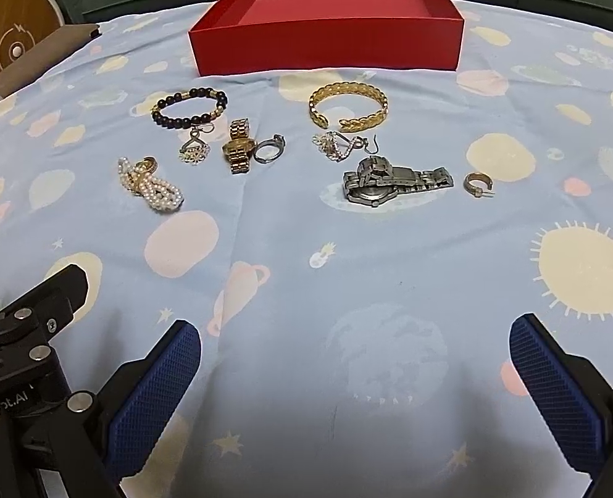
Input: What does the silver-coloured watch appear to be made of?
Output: The silver-coloured watch appears to be made of metal.
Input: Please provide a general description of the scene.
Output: Several pieces of jewellery, including bracelets, watches and a ring, are laid out on a pale blue cloth with a space-themed print. A red box stands behind them, and the dark jaws of a gripper with blue pads are visible in the foreground.
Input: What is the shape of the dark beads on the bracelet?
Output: The dark beads on the bracelet are round.
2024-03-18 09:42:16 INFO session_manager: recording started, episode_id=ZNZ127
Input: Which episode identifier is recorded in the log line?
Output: The episode identifier recorded in the log line is ZNZ127.
Input: What's the distance from my viewpoint to the gold cuff at (347,107)? Use centimetres. Tell me briefly.
Output: Its depth is about 27.0 centimeters.
